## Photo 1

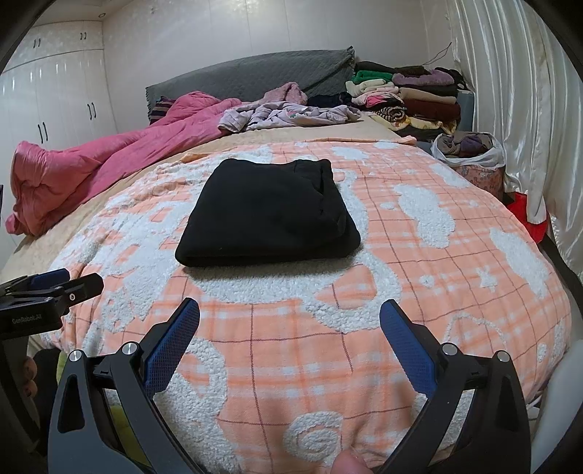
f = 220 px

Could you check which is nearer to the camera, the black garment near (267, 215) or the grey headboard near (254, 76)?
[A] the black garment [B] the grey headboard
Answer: A
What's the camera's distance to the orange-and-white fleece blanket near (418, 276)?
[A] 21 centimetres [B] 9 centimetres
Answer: A
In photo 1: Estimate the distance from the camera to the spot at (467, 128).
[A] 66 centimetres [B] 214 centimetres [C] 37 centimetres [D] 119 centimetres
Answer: D
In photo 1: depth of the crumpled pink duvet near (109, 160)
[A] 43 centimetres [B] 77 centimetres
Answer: B
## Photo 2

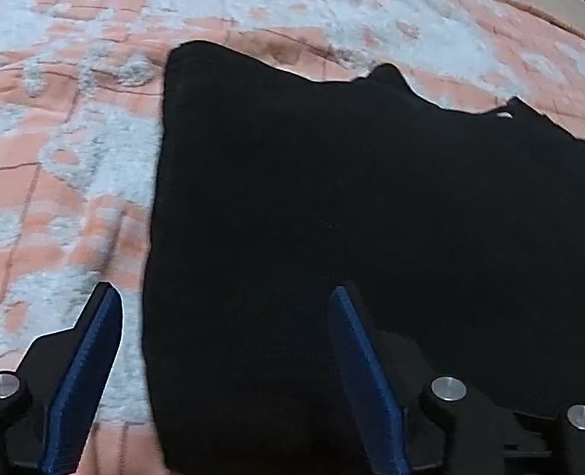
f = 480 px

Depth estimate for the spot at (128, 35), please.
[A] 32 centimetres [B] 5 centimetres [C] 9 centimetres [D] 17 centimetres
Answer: A
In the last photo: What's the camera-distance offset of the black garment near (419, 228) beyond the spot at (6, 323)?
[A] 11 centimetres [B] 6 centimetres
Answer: B
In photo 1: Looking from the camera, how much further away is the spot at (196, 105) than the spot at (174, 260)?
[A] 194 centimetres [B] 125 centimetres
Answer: B
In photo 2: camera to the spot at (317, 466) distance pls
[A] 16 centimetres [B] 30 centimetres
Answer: A
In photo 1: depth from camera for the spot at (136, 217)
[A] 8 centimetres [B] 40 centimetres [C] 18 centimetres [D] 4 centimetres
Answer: B
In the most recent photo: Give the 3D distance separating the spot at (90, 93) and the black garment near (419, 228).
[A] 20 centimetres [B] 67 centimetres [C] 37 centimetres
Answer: A
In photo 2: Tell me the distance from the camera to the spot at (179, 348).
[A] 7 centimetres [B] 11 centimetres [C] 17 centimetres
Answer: C
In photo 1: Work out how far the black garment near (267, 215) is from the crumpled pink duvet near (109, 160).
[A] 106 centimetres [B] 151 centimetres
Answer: A
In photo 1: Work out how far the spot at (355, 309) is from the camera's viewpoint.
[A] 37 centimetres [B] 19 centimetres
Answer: B
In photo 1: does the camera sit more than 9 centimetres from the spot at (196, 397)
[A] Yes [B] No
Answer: A
